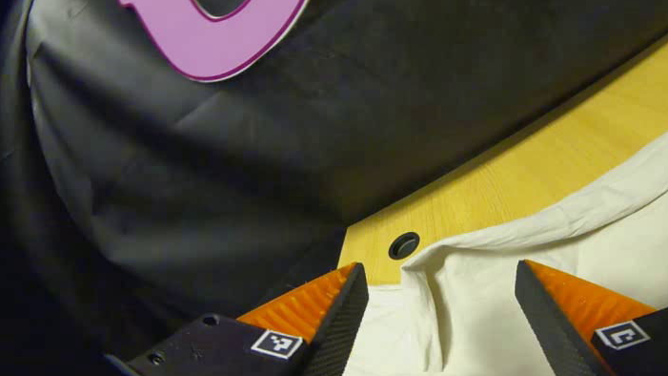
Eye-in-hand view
### Compute the depth of the wooden table at pixel column 594, row 118 in camera coordinates.
A. 0.309 m B. 0.150 m C. 0.636 m
A. 0.309 m

### Tell me if the spot at column 398, row 185 is nearer to the camera than 0.8 m.
A. No B. Yes
B. Yes

### Using depth, how far is the wooden table at pixel column 594, row 118 from the spot at column 472, row 115?
A. 0.193 m B. 0.343 m
A. 0.193 m

### How far is the spot at column 462, row 359 from me, looking through this camera?
A. 0.642 m B. 0.217 m C. 0.373 m D. 0.126 m
B. 0.217 m

### The spot at column 473, row 291 — depth?
A. 0.268 m B. 0.173 m
A. 0.268 m

